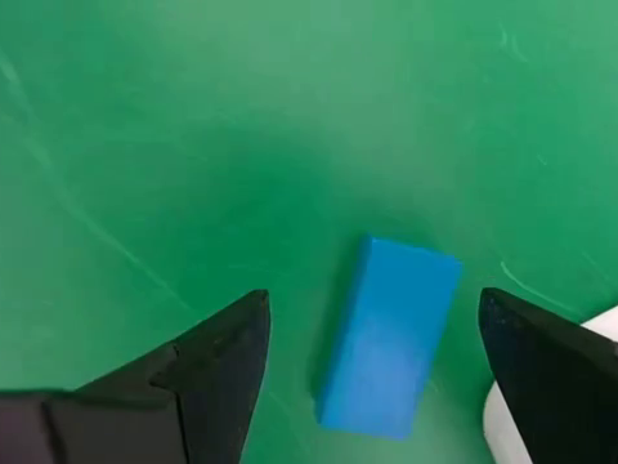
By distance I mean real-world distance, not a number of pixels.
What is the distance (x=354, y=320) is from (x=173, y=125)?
7.7cm

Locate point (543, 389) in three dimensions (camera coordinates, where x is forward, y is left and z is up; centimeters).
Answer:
(7.5, -4.5, -3.0)

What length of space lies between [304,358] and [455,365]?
5.3cm

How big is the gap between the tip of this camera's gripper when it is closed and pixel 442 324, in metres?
0.031

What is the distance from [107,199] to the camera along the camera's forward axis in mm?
121

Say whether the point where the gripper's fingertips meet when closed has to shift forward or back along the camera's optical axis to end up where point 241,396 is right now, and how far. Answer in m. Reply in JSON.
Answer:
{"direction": "back", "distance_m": 0.026}

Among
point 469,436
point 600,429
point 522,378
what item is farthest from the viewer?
point 469,436

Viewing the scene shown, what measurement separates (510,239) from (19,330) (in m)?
0.154

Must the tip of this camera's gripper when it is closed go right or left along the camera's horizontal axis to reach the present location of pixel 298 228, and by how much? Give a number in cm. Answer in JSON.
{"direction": "left", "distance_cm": 2.0}

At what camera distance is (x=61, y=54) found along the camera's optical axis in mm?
115

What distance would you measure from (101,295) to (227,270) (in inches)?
1.47

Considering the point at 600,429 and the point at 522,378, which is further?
the point at 522,378

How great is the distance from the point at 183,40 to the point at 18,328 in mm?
95

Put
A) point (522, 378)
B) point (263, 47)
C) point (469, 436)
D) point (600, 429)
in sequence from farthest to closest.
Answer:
1. point (469, 436)
2. point (263, 47)
3. point (522, 378)
4. point (600, 429)

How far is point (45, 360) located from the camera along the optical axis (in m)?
0.126

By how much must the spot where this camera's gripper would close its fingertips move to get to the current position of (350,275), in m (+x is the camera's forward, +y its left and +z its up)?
(0.024, 0.003, 0.005)

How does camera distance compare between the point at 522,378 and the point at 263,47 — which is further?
the point at 263,47

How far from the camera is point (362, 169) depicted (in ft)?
0.418

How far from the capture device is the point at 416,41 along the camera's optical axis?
0.405 ft

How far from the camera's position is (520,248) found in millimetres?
136

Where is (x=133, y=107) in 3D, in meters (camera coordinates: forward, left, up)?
(0.118, 0.049, 0.035)

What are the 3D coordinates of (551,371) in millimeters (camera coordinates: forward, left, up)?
(73, -45, -26)

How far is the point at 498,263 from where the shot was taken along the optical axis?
0.446 ft

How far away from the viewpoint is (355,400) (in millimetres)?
125

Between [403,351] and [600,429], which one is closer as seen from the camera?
[600,429]

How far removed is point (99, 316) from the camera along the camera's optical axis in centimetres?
12.6
